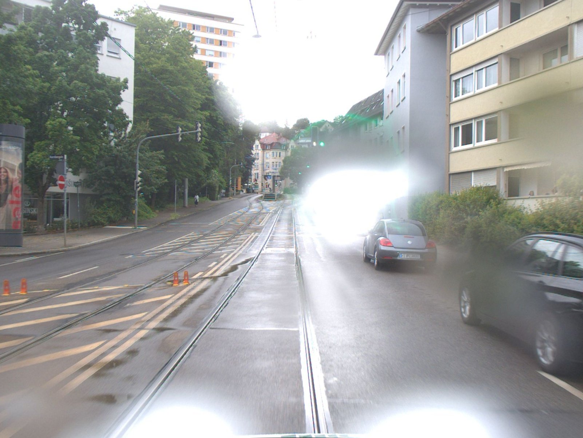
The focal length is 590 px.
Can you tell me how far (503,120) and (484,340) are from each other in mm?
24618

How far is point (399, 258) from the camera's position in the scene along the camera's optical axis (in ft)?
55.5

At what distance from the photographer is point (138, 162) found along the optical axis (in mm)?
38067

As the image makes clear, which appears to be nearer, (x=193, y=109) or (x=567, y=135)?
(x=567, y=135)

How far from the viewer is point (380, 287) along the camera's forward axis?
1307cm

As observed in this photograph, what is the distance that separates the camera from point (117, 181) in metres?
43.4

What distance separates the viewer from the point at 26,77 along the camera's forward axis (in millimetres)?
26502

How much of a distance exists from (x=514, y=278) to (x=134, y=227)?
33126mm

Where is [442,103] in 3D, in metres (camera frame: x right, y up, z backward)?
(9.48, 6.86, -36.73)

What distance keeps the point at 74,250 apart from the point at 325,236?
12.8 m

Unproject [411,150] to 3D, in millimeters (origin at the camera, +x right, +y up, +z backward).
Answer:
(7481, 4095, -36705)

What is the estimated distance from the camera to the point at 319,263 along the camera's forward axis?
18716 millimetres

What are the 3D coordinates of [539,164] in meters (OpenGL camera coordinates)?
(11.58, 2.43, -27.38)

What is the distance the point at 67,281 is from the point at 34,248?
1215 centimetres

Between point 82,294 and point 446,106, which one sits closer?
point 82,294

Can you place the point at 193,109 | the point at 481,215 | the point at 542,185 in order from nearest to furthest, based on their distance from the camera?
the point at 481,215, the point at 542,185, the point at 193,109

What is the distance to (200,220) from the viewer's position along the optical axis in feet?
151

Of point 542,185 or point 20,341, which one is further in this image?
point 542,185

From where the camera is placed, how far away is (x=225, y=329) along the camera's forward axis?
26.1 ft

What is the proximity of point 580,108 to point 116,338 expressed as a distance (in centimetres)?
2395

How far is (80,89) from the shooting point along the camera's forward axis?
31.8 metres

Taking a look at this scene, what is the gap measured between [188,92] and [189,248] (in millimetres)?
35073

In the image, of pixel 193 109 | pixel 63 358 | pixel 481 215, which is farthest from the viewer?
pixel 193 109
